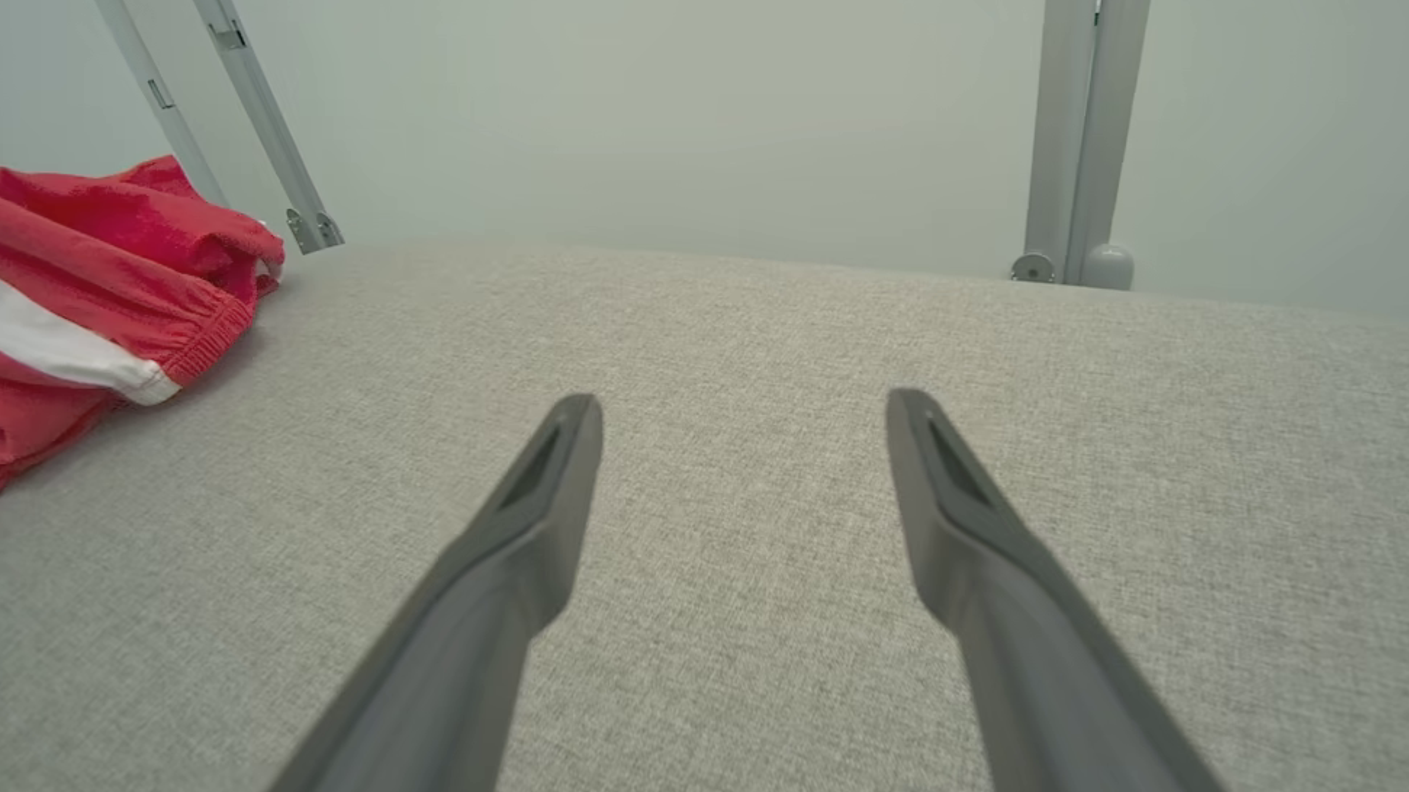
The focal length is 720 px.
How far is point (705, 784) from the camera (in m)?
0.17
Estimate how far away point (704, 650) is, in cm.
19.4
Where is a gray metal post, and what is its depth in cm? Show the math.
Position in the image: (1093, 55)
Endpoints: (1040, 54), (1141, 63)
Span in the image = sqrt((1141 - 1040)**2 + (63 - 54)**2) = 101 px
Actual span ~ 7.2 cm
Distance from the camera = focal length * actual span / span in the image = 720 * 7.2 / 101 = 51.3 cm
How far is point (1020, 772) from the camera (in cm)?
6.4
